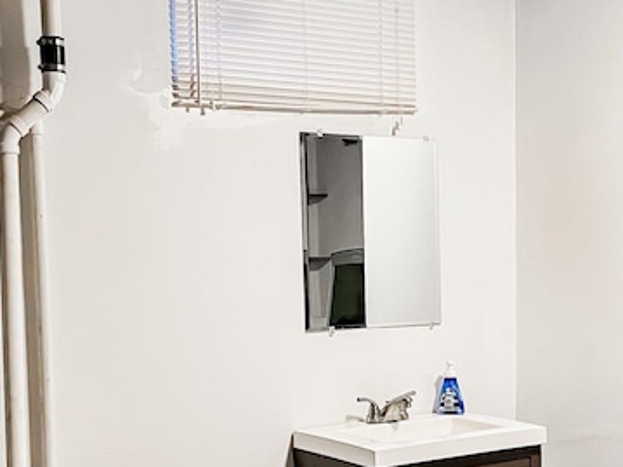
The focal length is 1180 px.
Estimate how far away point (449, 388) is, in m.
4.082
